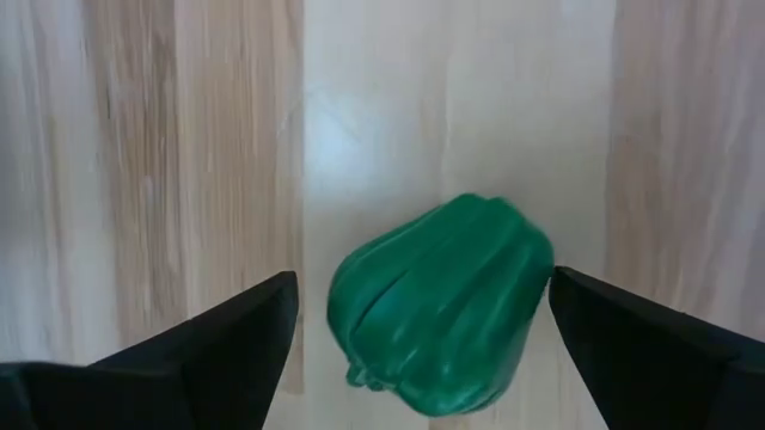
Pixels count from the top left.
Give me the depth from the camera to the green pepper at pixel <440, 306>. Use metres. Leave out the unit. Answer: 0.087
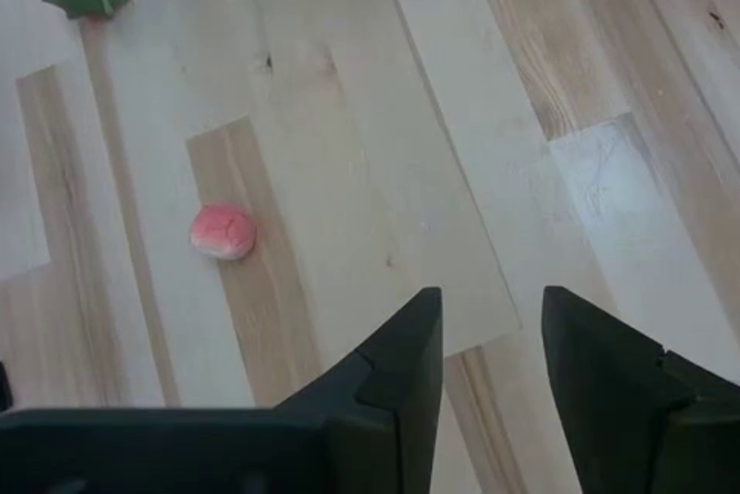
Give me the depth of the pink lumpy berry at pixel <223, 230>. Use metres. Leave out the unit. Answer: 0.235
